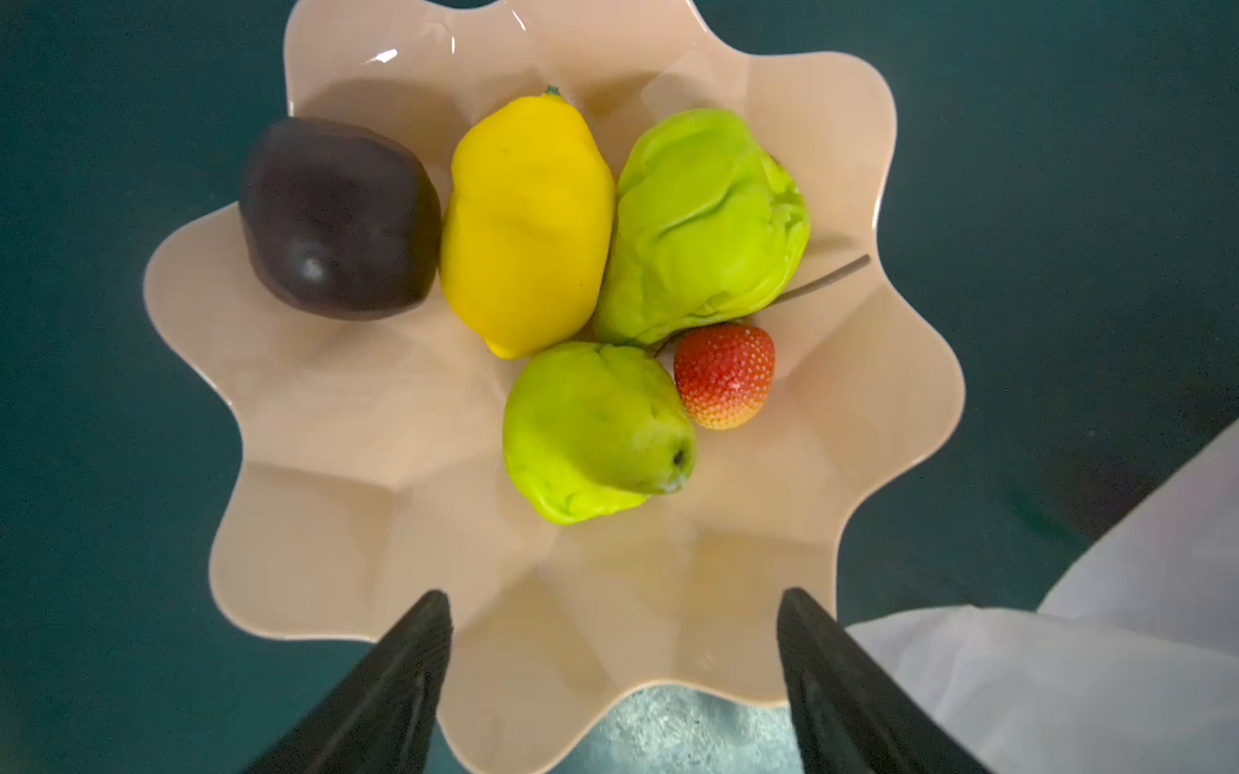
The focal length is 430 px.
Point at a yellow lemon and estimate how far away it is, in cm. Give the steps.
Location: (526, 224)
Edge pixels: (445, 216), (610, 236)
Apparent span = √((610 - 445)² + (236 - 216)²) = 166 px
True span ≈ 5.5 cm
Depth = focal length · true span / apparent span = 430 · 5.5 / 166 = 14.2 cm
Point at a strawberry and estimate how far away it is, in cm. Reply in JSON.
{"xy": [725, 375], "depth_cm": 15.9}
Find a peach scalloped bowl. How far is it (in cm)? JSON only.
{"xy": [349, 536], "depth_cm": 15.9}
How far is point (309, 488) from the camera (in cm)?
15.7
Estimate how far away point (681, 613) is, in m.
0.163
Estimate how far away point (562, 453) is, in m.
0.140
